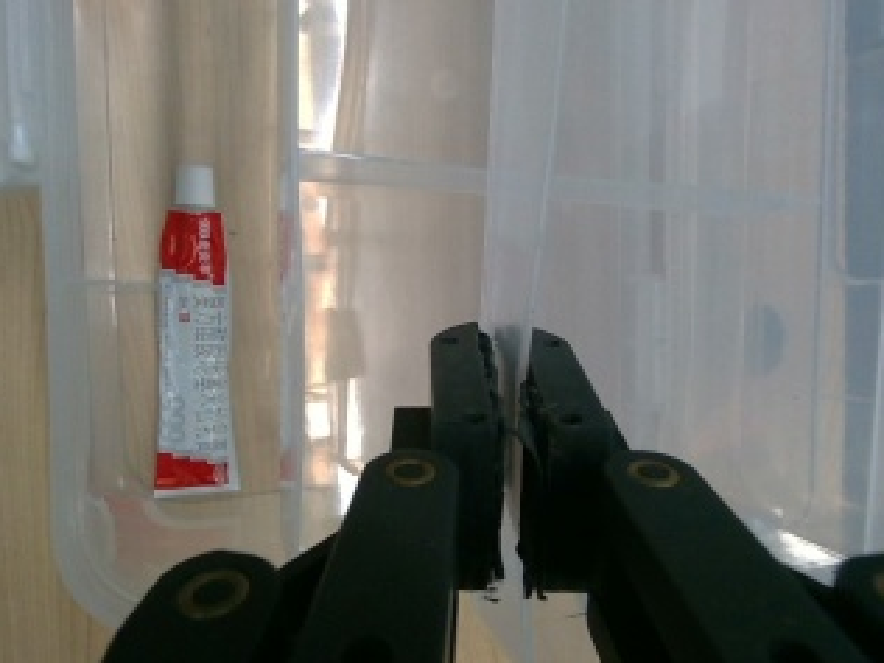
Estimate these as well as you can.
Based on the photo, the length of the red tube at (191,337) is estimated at 13.4 centimeters.
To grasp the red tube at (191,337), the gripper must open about 2.8 centimeters.
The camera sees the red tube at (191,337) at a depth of 24.4 centimeters.
